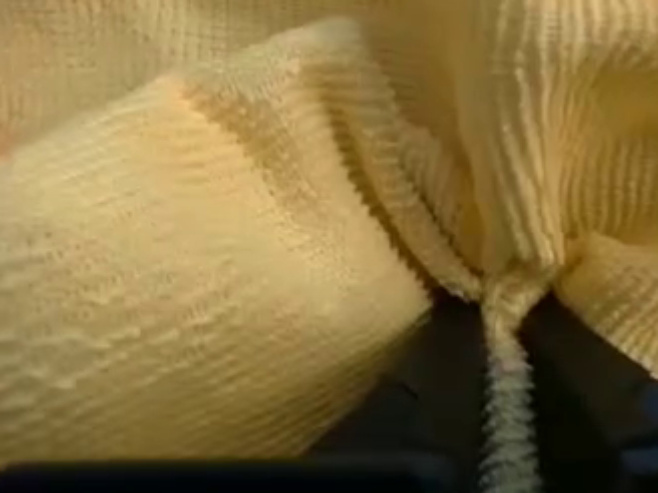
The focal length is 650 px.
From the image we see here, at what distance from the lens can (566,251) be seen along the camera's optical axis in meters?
0.090

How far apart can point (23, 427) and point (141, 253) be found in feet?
0.079

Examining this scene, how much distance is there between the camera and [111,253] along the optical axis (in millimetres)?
86

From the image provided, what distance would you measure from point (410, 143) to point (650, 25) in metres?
0.037

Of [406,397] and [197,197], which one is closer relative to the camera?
[406,397]

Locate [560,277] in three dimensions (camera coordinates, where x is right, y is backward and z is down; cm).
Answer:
(3.4, -9.0, 0.5)

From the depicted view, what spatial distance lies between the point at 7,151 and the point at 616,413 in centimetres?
9.1

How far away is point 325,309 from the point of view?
0.091 m

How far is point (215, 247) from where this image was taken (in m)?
0.089

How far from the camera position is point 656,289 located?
0.273ft

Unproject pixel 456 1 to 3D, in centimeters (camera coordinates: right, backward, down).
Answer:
(1.7, -8.2, -3.2)

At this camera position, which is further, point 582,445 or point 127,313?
point 127,313

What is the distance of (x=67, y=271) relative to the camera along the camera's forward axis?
85 mm

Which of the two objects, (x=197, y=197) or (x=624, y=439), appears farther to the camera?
(x=197, y=197)

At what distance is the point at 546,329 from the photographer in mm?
86

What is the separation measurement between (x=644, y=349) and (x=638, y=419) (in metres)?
0.026

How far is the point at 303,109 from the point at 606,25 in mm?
42

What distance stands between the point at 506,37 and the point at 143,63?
55 millimetres

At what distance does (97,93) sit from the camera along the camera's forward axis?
4.04 inches

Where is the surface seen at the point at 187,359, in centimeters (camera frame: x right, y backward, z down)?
(-1.8, -8.9, 1.4)

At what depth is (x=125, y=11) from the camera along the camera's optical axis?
0.102 m
